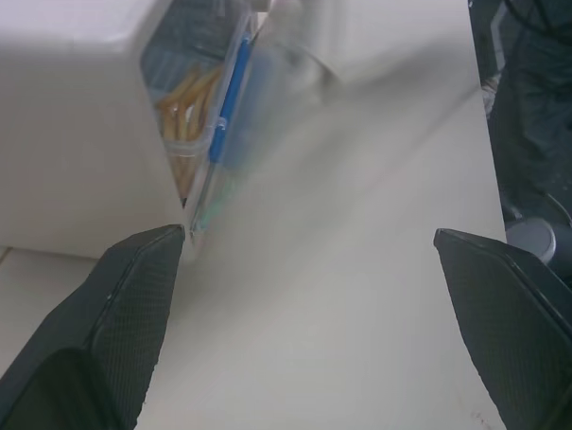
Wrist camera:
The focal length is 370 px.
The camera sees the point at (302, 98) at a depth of 370 millimeters.
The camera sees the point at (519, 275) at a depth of 70 millimeters.
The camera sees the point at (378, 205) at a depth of 304 millimeters.
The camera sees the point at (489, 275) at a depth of 77 millimeters.
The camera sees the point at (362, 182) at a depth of 317 millimeters.
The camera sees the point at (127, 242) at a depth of 82 millimeters.
